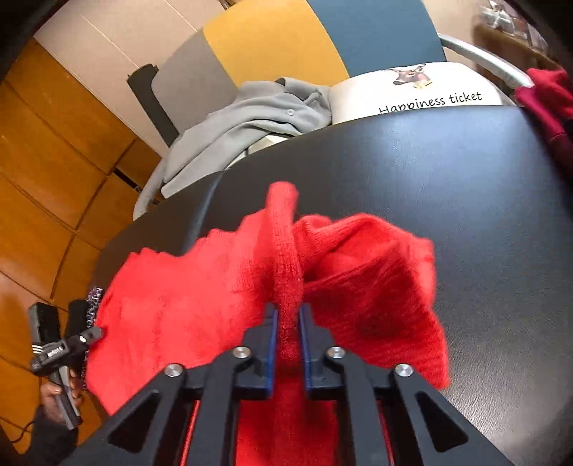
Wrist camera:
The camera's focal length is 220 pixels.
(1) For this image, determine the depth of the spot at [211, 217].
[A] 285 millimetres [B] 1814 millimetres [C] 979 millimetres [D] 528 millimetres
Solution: [A] 285 millimetres
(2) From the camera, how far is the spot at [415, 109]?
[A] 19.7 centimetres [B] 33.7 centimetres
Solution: [A] 19.7 centimetres
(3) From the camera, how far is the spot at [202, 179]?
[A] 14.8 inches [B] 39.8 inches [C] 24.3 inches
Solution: [A] 14.8 inches
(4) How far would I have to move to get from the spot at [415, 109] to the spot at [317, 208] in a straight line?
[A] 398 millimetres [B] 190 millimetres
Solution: [B] 190 millimetres
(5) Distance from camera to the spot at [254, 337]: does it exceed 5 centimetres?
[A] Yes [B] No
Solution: [A] Yes
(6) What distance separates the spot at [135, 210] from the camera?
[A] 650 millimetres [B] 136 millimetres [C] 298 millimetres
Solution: [A] 650 millimetres
